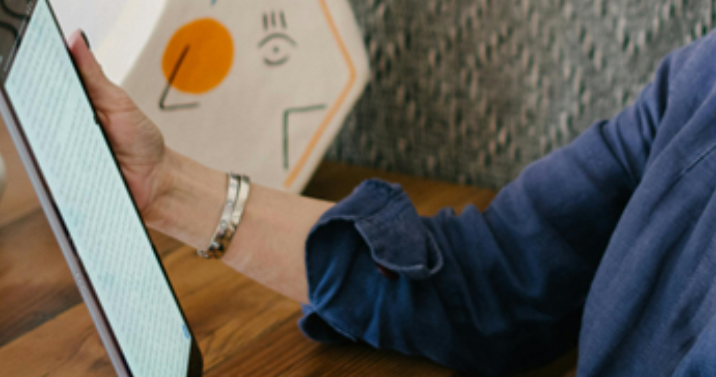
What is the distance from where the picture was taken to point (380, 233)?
103 cm

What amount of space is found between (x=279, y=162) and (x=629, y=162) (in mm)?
446

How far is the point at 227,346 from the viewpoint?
108cm

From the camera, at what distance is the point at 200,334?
1.11 meters

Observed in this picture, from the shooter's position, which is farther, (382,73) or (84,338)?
(382,73)

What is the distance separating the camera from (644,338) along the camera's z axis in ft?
3.13

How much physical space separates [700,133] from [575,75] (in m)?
0.37

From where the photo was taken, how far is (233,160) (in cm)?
132

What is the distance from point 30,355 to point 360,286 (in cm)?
29

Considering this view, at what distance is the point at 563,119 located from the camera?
1.33m

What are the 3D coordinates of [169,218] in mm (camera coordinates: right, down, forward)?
(-162, 25, 1061)

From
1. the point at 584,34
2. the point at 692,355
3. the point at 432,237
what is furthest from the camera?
the point at 584,34

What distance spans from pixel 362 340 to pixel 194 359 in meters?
0.16

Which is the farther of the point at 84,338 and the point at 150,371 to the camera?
the point at 84,338

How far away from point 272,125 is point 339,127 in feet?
0.27

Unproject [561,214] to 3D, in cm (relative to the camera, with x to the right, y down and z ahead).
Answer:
(19, 2, 107)

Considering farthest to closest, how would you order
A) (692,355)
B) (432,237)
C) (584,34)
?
(584,34) → (432,237) → (692,355)

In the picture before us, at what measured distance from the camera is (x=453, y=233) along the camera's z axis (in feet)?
3.55

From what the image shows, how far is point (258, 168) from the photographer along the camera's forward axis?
1335 millimetres

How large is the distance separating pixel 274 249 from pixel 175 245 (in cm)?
25

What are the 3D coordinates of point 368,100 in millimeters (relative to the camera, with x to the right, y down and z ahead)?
(14, -114, 1506)

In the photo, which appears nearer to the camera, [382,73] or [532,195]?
[532,195]

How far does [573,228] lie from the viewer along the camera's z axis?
107 centimetres
